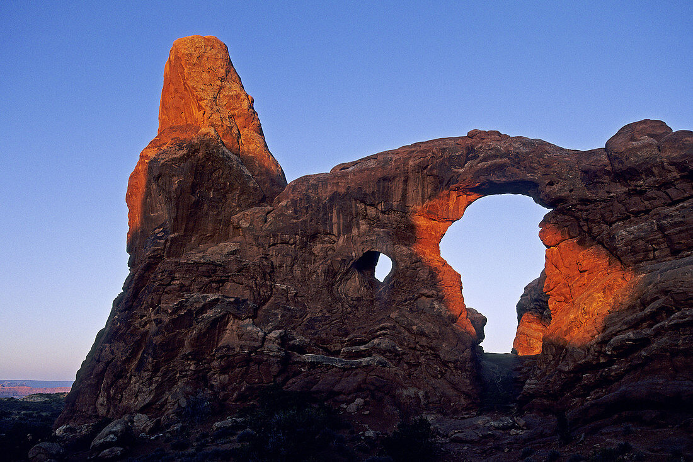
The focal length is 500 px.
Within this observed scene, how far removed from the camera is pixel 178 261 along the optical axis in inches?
1356

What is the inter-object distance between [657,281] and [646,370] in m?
4.62

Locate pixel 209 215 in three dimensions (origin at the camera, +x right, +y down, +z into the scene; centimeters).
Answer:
(-1014, -112, 3700)

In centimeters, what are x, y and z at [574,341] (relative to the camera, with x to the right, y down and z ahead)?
(1220, 594, 2680)

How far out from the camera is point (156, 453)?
2544 cm

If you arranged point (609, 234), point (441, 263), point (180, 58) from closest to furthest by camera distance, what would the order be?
point (609, 234) < point (441, 263) < point (180, 58)

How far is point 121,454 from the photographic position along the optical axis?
25.8m

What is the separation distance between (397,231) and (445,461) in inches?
662

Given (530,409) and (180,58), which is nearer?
(530,409)

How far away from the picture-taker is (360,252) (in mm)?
35594

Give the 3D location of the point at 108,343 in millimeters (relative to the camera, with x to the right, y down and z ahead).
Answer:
(-15720, 7434, 32969)

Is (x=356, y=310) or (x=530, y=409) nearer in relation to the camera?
(x=530, y=409)

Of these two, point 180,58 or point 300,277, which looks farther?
point 180,58

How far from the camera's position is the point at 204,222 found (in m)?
36.8

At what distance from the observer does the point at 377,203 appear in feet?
120

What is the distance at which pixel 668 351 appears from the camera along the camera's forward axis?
22.4 m

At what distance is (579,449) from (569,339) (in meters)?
8.84

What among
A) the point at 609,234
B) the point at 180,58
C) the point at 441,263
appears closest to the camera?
the point at 609,234

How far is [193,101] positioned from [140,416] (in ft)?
83.5

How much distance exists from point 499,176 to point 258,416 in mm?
21915

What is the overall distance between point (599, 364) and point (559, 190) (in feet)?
39.2

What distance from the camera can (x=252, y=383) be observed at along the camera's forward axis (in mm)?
31062

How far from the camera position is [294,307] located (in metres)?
34.1
